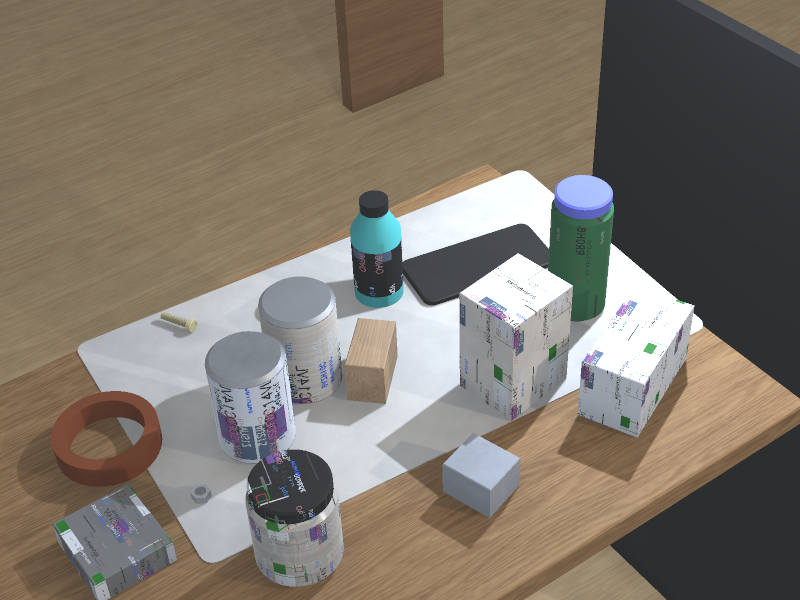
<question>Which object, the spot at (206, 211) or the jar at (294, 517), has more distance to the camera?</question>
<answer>The spot at (206, 211), it's more distant.</answer>
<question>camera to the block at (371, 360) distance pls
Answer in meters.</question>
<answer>Roughly 1.26 m from the viewpoint.</answer>
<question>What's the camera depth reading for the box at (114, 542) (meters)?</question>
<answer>Its depth is about 1.13 m.</answer>
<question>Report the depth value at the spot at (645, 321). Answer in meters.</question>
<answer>The spot at (645, 321) sits about 1.25 m away.</answer>
